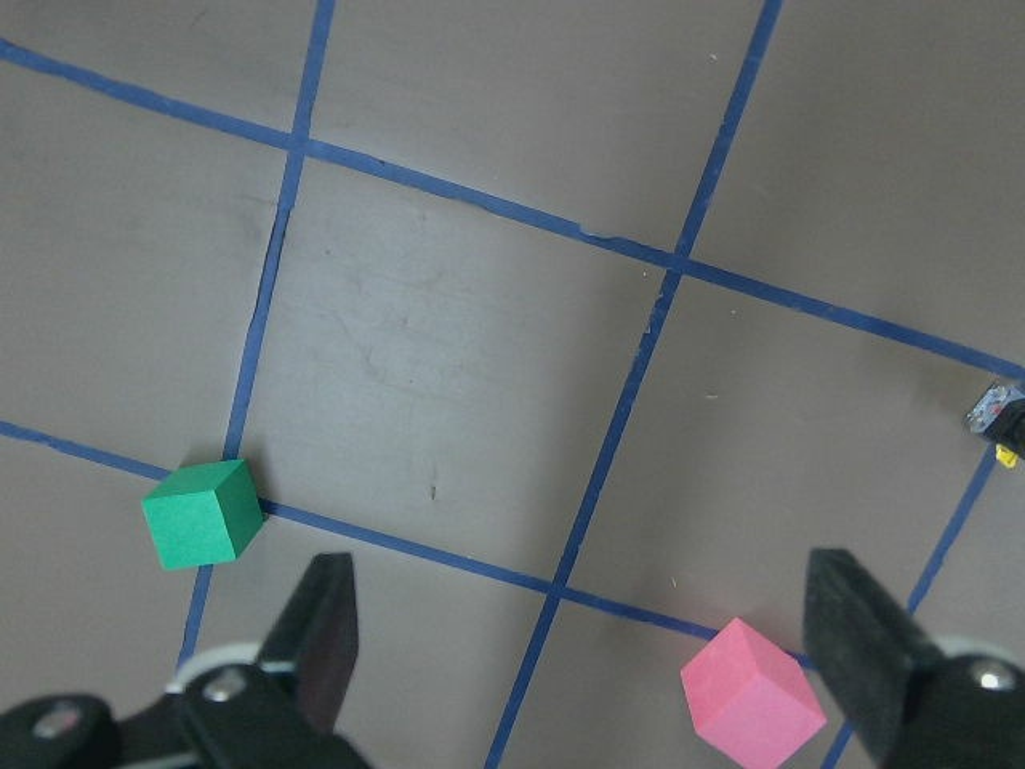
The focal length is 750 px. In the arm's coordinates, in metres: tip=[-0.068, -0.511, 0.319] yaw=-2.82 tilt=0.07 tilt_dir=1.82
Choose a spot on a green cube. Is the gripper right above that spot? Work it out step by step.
Green cube: pixel (204, 513)
Spot straight below the gripper: (557, 308)
Error right in the picture ≈ -0.212 m
Error up in the picture ≈ -0.112 m
Picture right, in the arm's axes = (cos(yaw), sin(yaw)) = (cos(-2.82), sin(-2.82)) = (-0.949, -0.316)
Picture up, in the arm's axes = (-sin(yaw), cos(yaw)) = (0.316, -0.949)
Move = error right * picture right + error up * picture up = -0.212 * (-0.949, -0.316) + (-0.112) * (0.316, -0.949) = (0.166, 0.173) m
Target = tip + move = (-0.068, -0.511) + (0.166, 0.173) = (0.098, -0.338) m
Length of the move = sqrt(0.166^2 + 0.173^2) = 0.240 m
Lined up (within 0.02 m)? 0.240 >= 0.02, so no
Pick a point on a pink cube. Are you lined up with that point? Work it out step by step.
Pink cube: pixel (753, 700)
Spot straight below the gripper: (557, 308)
Error right in the picture ≈ 0.117 m
Error up in the picture ≈ -0.232 m
Picture right, in the arm's axes = (cos(yaw), sin(yaw)) = (cos(-2.82), sin(-2.82)) = (-0.949, -0.316)
Picture up, in the arm's axes = (-sin(yaw), cos(yaw)) = (0.316, -0.949)
Move = error right * picture right + error up * picture up = 0.117 * (-0.949, -0.316) + (-0.232) * (0.316, -0.949) = (-0.184, 0.183) m
Target = tip + move = (-0.068, -0.511) + (-0.184, 0.183) = (-0.252, -0.328) m
Length of the move = sqrt((-0.184)^2 + 0.183^2) = 0.260 m
Lined up (within 0.02 m)? 0.260 >= 0.02, so no
